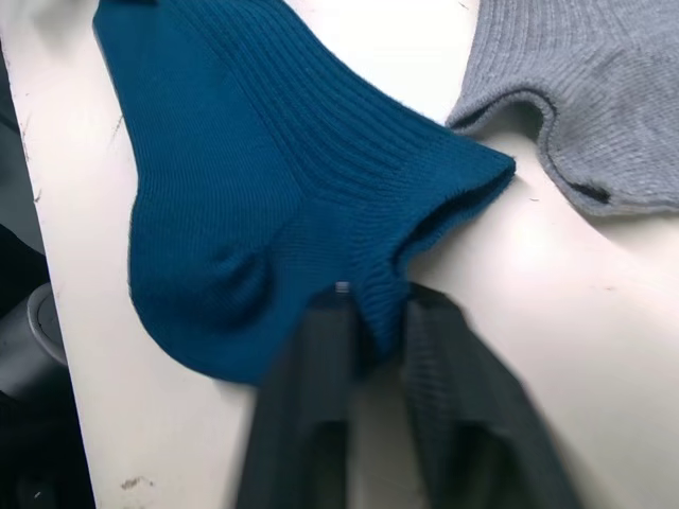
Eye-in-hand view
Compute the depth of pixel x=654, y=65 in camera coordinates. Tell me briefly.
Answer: Estimated at 105mm.
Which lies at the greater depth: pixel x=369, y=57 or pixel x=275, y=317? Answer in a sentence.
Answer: That would be pixel x=369, y=57.
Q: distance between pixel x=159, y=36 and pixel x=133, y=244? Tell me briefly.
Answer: 102mm or so.
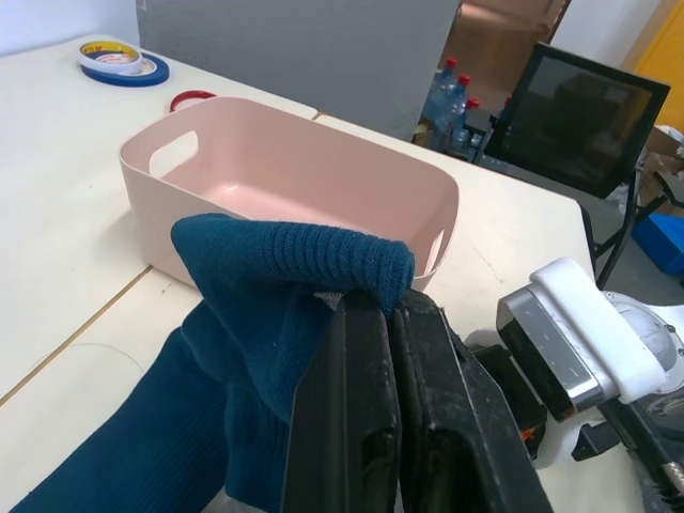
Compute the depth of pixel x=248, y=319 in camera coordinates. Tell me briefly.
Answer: Estimated at 115mm.
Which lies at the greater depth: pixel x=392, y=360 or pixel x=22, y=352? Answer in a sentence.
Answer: That would be pixel x=22, y=352.
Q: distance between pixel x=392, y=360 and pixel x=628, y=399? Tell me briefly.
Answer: 82mm or so.
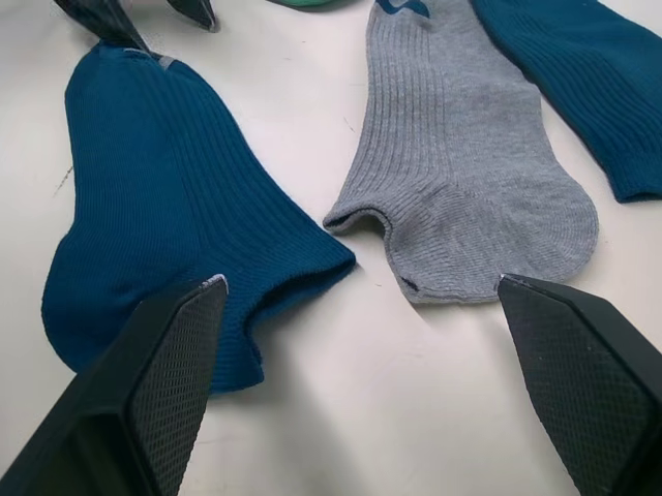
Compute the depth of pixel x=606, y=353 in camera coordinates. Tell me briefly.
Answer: Estimated at 64mm.
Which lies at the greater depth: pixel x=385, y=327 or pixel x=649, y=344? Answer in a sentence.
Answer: That would be pixel x=385, y=327.
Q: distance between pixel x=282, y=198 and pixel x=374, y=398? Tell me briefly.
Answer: 82mm or so.
